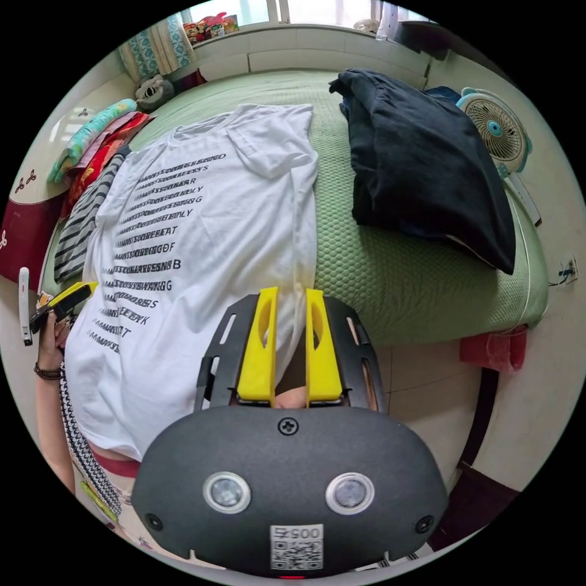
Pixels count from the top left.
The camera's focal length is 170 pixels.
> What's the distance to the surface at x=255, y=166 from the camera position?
20.1 centimetres
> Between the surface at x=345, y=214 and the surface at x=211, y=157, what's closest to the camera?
the surface at x=345, y=214
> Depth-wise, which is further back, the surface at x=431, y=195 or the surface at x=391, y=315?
the surface at x=391, y=315
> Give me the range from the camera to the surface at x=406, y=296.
16.4 centimetres
